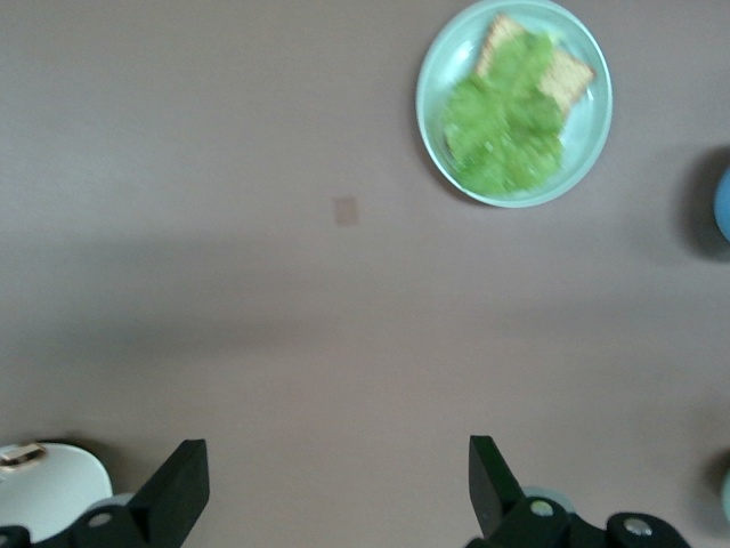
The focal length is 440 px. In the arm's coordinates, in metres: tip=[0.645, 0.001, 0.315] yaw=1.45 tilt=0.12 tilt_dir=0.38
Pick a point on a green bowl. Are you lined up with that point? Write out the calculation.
Green bowl: pixel (454, 50)
Where the gripper would land: (341, 278)
Offset right in the picture: about 0.121 m
Offset up in the picture: about 0.230 m
Picture right, in the arm's axes = (cos(yaw), sin(yaw)) = (cos(1.45), sin(1.45)) = (0.121, 0.993)
Picture up, in the arm's axes = (-sin(yaw), cos(yaw)) = (-0.993, 0.121)
Move = offset right * picture right + offset up * picture up = 0.121 * (0.121, 0.993) + 0.230 * (-0.993, 0.121) = (-0.214, 0.148) m
New position = tip + move = (0.645, 0.001) + (-0.214, 0.148) = (0.431, 0.149) m
Distance to move = sqrt((-0.214)^2 + 0.148^2) = 0.260 m
Lined up (within 0.02 m)? 0.260 >= 0.02, so no
